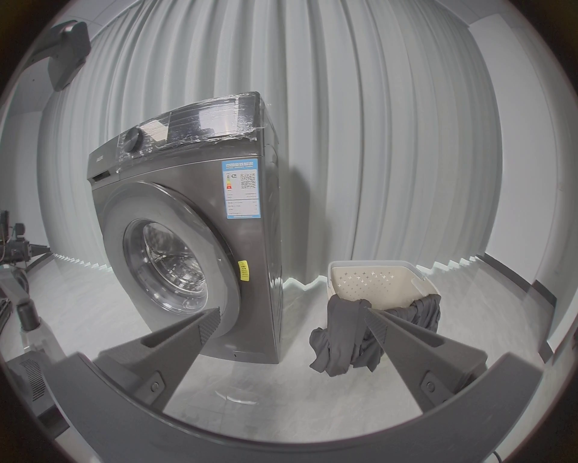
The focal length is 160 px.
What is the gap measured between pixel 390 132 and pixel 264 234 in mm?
924

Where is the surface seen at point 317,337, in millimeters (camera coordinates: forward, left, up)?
(459, -92, -354)

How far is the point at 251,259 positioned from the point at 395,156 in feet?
3.242

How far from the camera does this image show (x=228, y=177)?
0.269 meters

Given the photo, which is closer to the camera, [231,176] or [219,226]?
[231,176]

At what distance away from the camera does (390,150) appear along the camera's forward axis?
29.56 inches

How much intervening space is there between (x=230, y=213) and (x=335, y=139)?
2.460 ft

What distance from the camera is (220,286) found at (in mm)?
315

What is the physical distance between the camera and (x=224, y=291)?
0.315 metres

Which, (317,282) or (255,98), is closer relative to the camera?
(255,98)

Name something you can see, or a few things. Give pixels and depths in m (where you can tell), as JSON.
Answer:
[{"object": "blue label", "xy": [241, 187], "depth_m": 0.276}, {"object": "dark grey clothes", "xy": [346, 341], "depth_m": 0.383}, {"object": "cream perforated plastic laundry basket", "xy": [376, 281], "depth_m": 0.624}, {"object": "small yellow sticker", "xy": [243, 270], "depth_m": 0.339}, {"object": "pale marbled floor", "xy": [290, 398]}]

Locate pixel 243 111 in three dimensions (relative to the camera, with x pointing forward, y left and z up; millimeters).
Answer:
(226, 81, 207)

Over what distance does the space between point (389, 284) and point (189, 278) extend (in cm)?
81.2

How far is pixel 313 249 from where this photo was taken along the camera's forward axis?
0.921 m

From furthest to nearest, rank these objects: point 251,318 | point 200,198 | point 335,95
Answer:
point 335,95 → point 251,318 → point 200,198

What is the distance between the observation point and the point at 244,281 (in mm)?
351

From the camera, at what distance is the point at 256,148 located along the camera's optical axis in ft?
0.830

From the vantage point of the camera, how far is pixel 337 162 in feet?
2.607
